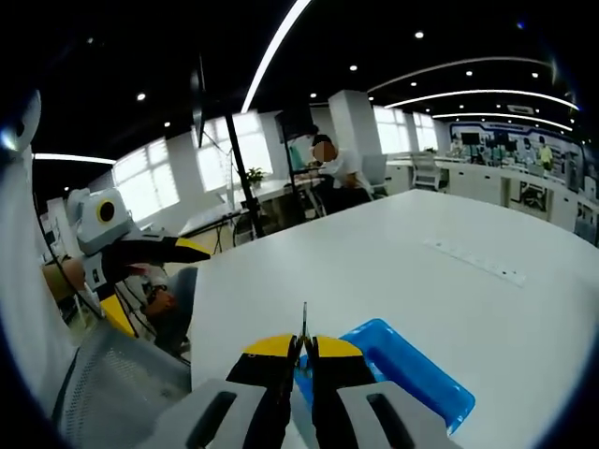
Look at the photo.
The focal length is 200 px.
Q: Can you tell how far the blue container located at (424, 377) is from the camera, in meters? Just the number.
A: 0.14
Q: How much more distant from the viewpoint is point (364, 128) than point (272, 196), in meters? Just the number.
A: 1.19
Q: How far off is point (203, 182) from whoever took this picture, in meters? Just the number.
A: 3.71
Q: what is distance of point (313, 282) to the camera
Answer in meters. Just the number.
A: 0.40
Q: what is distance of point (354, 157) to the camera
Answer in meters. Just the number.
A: 1.90
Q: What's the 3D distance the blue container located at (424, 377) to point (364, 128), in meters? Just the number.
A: 3.96
